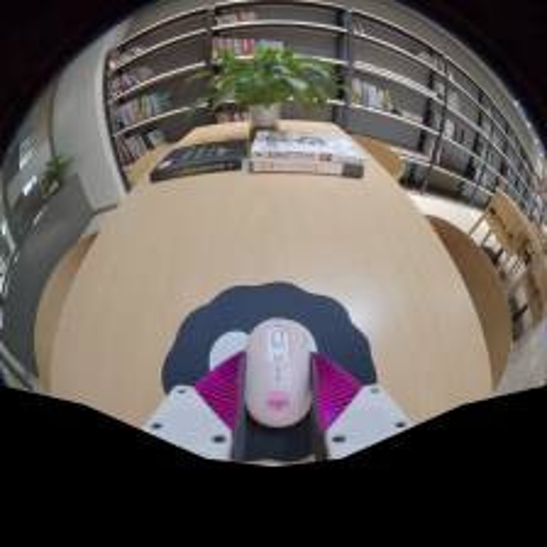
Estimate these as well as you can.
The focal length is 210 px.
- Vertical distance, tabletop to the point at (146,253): 0.0 centimeters
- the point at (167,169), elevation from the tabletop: 2.6 centimeters
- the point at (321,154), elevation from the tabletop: 4.7 centimeters
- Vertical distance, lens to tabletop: 21.3 centimeters
